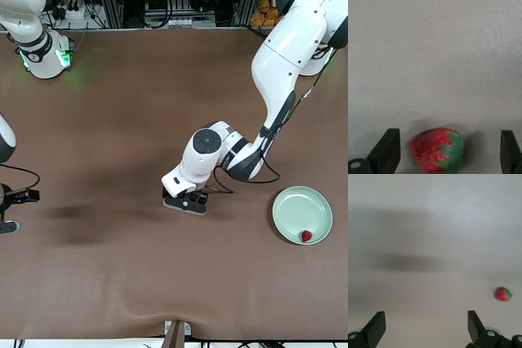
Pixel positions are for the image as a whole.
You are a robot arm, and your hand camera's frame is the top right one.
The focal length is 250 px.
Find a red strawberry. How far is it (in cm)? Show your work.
Pixel: (436, 152)
Edges: (411, 154), (463, 154)
Apparent size = 463 − 411 = 52 px
Physical size ≈ 3.4 cm
Distance = focal length × physical size / apparent size = 250 × 3.4 / 52 = 16.3 cm
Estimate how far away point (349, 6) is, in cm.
17.8
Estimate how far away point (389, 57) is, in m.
0.18
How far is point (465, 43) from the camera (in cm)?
18.7
